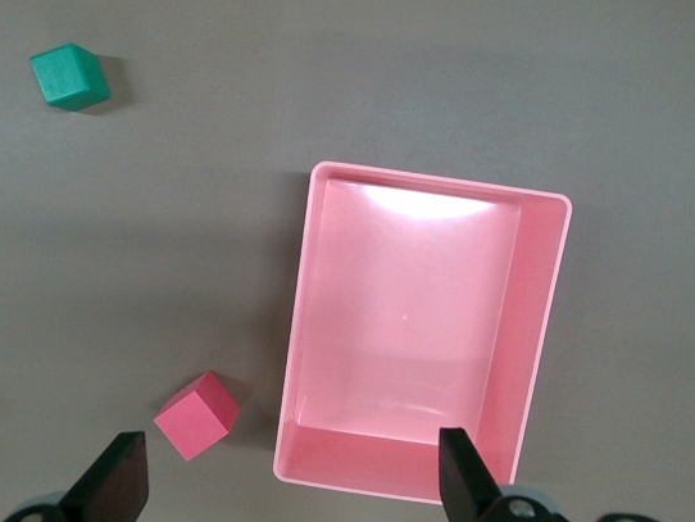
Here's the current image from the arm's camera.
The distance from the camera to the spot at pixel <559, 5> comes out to 21 inches.
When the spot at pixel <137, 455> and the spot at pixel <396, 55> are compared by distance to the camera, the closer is the spot at pixel <137, 455>.
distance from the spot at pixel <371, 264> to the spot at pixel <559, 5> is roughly 13 inches
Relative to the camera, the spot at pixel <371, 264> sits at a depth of 22 inches.
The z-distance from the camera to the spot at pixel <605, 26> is 21 inches.
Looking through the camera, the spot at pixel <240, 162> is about 21 inches away.
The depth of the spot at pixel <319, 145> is 21 inches.
